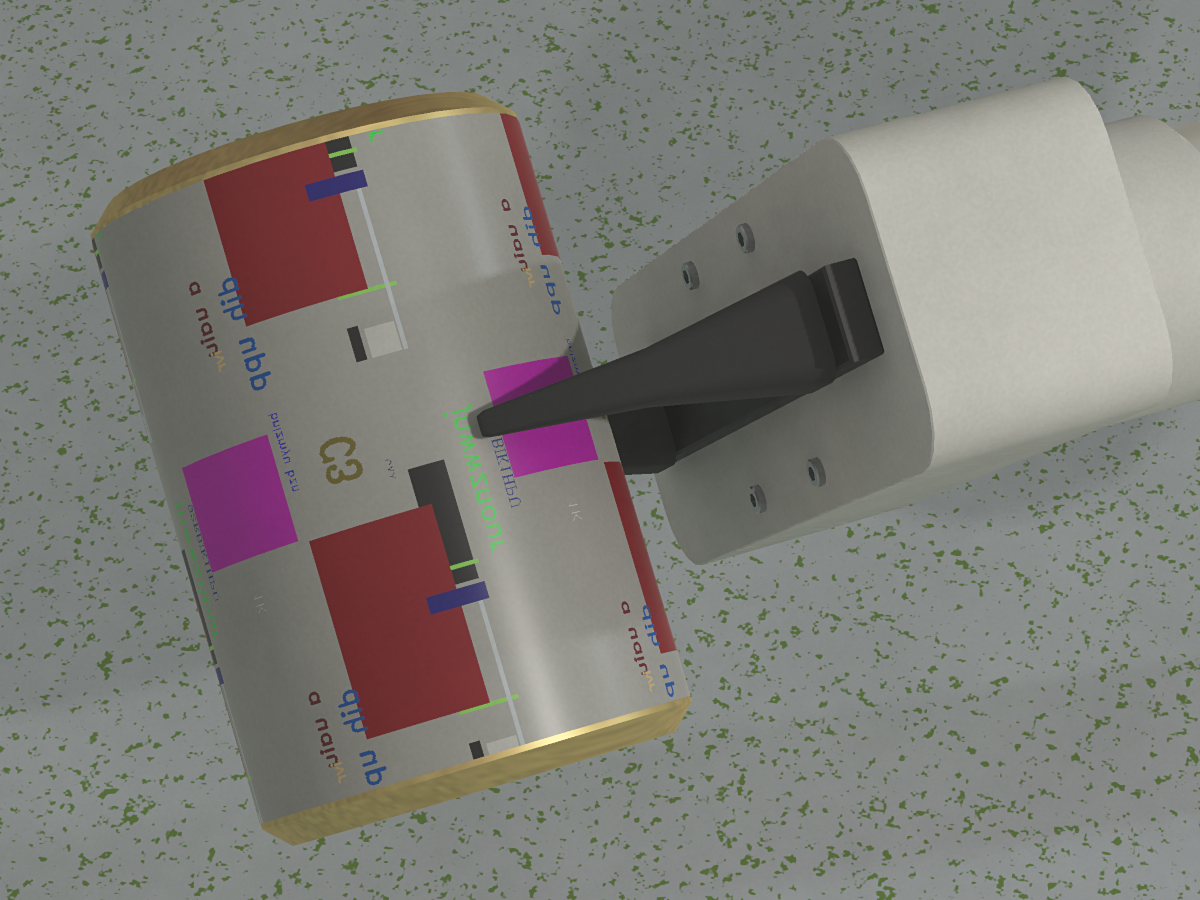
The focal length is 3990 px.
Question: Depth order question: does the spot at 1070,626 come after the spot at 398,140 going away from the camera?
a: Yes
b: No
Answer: a

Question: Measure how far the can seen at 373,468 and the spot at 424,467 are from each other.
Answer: 0.008 m

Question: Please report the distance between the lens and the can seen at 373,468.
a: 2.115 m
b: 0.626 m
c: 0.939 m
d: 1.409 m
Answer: b

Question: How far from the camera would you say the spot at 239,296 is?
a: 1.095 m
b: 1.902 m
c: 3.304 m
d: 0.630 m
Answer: d

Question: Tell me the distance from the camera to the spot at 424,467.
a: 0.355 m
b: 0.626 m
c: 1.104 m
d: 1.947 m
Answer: b

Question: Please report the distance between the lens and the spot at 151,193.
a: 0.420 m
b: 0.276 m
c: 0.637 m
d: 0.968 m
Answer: c

